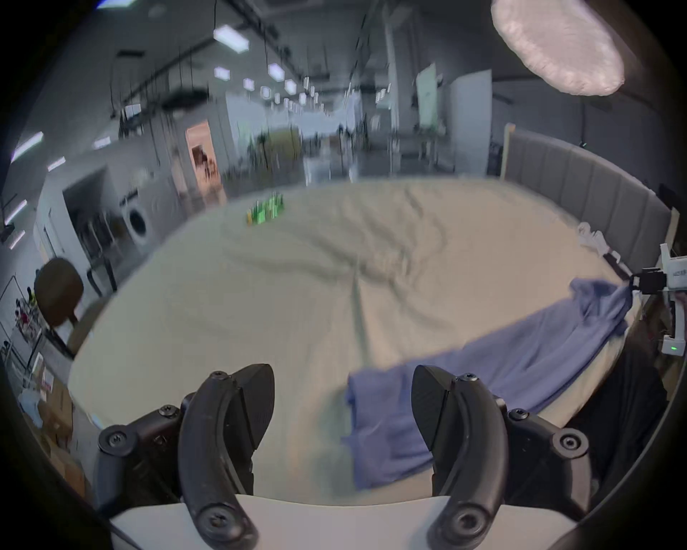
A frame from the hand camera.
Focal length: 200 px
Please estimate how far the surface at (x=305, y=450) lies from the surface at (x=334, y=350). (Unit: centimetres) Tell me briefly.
Around 13.2 centimeters, point to point.
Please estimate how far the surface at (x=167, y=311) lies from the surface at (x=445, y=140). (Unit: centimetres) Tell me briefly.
Around 457.0 centimeters, point to point.
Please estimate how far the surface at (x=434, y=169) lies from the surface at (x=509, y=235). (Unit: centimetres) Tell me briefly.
Around 375.6 centimeters, point to point.
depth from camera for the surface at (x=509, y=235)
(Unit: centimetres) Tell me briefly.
43.8 centimeters, roughly.
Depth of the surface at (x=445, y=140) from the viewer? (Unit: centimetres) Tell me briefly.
About 310.4 centimeters from the camera.
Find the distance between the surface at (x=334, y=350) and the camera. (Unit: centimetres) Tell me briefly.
It's roughly 25.7 centimeters from the lens.
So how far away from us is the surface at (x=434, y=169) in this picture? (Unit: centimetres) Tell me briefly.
Roughly 336.1 centimeters from the viewpoint.
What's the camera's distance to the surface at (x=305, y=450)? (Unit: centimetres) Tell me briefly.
Around 16.0 centimeters.
